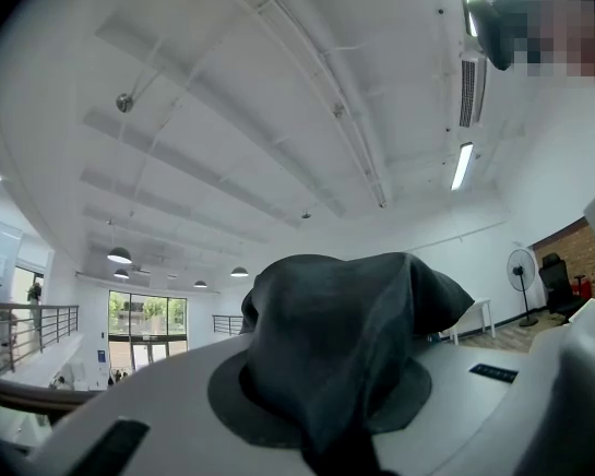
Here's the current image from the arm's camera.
Query: Depth reading at the surface at (178, 162)? A rough figure will do.
Result: 2.5 m
Query: Depth reading at the surface at (318, 235)? A rough figure will do.
Result: 4.9 m
Query: Depth reading at the surface at (377, 106)? A rough figure will do.
Result: 1.7 m
Query: Depth reading at the surface at (419, 194)? A rough figure will do.
Result: 3.4 m
Query: Depth reading at the surface at (219, 318)? A rough figure will do.
Result: 6.6 m
Query: Depth reading at the surface at (210, 178)? A rough figure will do.
Result: 3.0 m
